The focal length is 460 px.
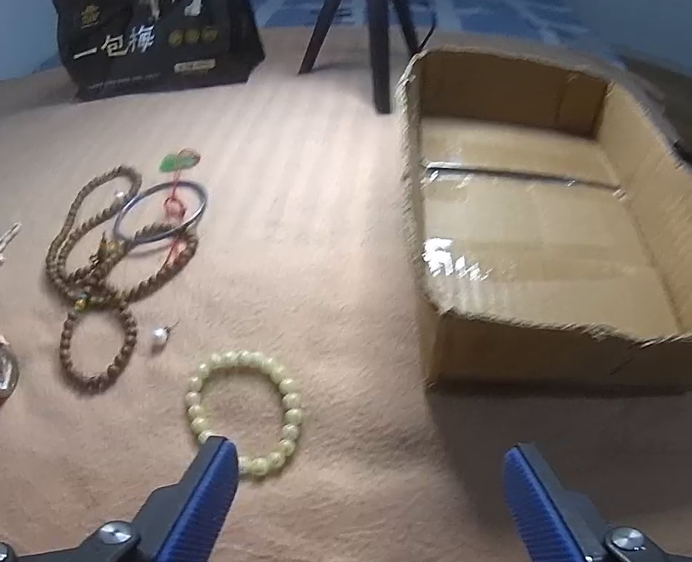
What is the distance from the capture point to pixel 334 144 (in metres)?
0.349

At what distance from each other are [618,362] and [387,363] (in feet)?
0.361

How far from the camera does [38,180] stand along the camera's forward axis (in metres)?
0.358

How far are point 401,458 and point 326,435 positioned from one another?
0.117 feet

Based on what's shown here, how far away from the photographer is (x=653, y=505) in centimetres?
16.3

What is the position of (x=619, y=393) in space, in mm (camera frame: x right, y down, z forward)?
(143, 56, 203)

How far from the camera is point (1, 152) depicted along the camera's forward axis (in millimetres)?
409

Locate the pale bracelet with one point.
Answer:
(243, 413)

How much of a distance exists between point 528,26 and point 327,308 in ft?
2.066

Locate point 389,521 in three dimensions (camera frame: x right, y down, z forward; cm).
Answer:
(1.8, 10.1, 17.3)

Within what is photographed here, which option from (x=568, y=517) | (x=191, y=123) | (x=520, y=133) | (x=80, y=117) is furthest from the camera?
(x=80, y=117)

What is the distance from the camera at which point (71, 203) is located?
1.073ft

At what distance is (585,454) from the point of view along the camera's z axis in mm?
185

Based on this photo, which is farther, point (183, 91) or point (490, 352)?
point (183, 91)

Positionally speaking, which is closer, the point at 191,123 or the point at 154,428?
the point at 154,428

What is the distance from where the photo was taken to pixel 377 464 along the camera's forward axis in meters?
0.190

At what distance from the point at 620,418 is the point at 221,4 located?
0.480 m

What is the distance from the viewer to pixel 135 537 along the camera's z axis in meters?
0.067
